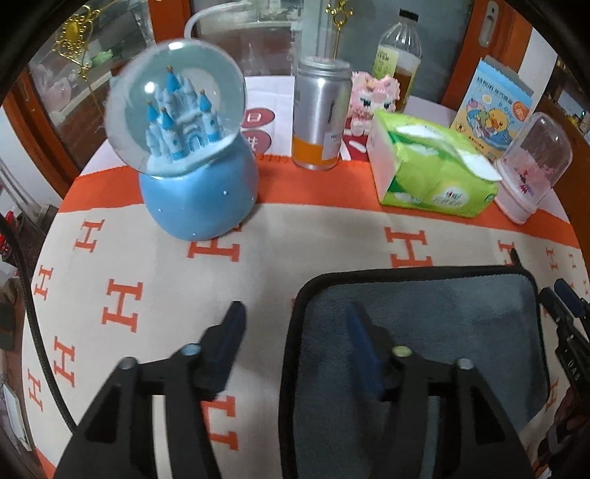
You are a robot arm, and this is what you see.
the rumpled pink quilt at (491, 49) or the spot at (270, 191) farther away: Not in this picture.
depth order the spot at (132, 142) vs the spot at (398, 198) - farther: spot at (398, 198)
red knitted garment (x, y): Red knitted garment not visible.
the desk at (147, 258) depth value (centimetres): 17
